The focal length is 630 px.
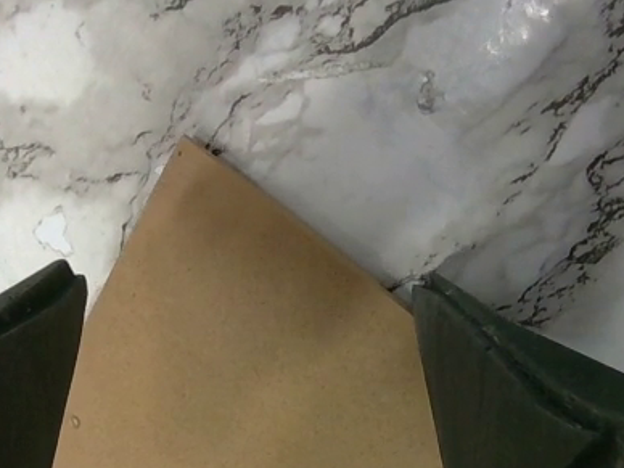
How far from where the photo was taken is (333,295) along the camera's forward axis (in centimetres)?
16.7

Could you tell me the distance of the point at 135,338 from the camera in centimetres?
20.0

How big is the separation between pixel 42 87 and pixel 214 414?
113 mm

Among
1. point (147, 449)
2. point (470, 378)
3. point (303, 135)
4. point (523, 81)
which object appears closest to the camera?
point (470, 378)

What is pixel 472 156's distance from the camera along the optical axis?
0.14m

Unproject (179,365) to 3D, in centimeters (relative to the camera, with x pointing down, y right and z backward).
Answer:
(4.1, -4.2, -19.6)

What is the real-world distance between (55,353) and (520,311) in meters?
0.11

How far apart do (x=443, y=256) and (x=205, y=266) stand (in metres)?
0.07

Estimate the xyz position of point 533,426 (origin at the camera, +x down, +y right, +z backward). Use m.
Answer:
(0.026, 0.030, -0.089)

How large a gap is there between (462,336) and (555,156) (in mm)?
48

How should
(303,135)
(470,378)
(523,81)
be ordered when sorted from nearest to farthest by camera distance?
(470,378), (523,81), (303,135)

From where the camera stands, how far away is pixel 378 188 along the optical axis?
154 mm

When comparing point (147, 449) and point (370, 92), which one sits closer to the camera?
point (370, 92)

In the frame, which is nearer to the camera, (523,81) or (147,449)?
(523,81)

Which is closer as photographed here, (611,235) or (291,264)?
(611,235)

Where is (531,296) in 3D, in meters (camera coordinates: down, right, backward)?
(0.014, 0.050, -0.148)

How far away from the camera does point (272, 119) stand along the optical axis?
16.0 cm

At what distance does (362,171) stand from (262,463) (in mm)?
98

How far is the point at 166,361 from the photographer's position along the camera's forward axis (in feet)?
0.65

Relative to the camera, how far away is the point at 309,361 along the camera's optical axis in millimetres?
178

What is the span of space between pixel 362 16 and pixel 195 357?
0.11 m

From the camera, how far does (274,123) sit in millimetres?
160

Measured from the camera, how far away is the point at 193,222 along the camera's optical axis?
0.584ft
